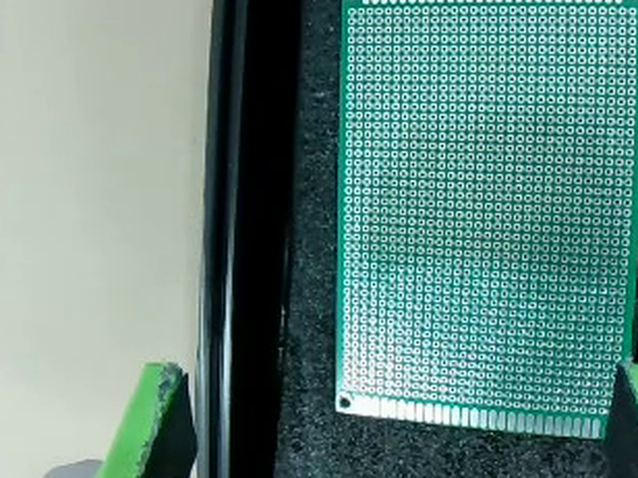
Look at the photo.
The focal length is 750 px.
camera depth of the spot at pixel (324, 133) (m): 0.20
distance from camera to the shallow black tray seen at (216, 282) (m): 0.20
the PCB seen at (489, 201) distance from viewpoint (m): 0.19
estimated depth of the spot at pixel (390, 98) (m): 0.19
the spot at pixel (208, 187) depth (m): 0.20
